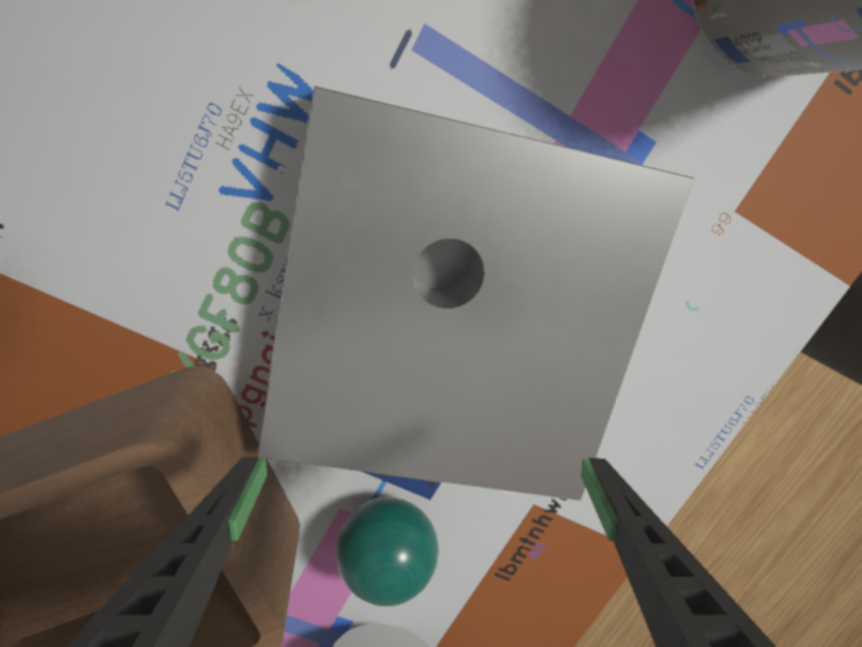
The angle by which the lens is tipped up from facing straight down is 20 degrees.
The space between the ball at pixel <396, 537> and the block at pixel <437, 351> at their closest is 0.018 m.
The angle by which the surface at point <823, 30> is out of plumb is 0 degrees.
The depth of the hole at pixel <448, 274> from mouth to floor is 0.026 m.
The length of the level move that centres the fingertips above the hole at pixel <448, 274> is 0.040 m.
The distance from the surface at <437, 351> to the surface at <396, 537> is 0.077 m.
